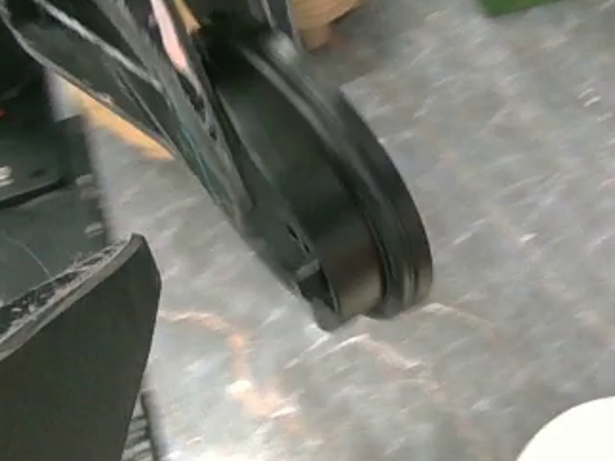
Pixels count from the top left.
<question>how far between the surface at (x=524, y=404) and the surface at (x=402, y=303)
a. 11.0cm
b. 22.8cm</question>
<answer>b</answer>
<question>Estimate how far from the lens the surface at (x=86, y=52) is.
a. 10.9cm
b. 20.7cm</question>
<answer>b</answer>
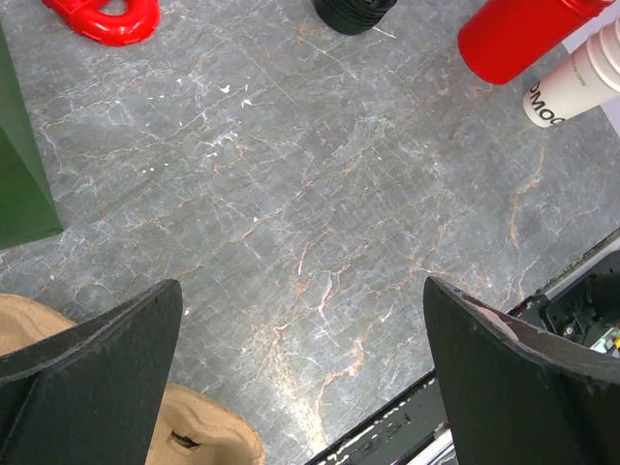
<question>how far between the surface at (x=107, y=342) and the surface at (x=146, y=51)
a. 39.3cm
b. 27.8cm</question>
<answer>a</answer>
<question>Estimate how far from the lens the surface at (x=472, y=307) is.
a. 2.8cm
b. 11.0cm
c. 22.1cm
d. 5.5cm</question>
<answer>b</answer>
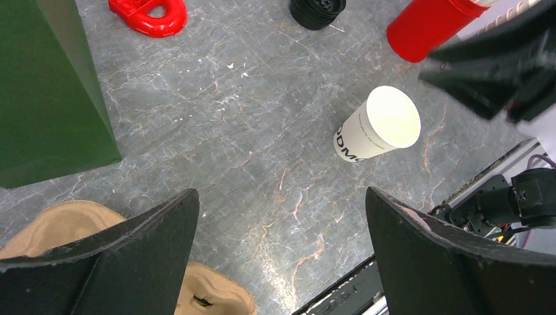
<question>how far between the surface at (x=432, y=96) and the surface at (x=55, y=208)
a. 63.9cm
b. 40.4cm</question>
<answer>a</answer>
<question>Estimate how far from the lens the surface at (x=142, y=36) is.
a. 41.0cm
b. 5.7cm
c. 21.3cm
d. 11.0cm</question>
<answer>a</answer>
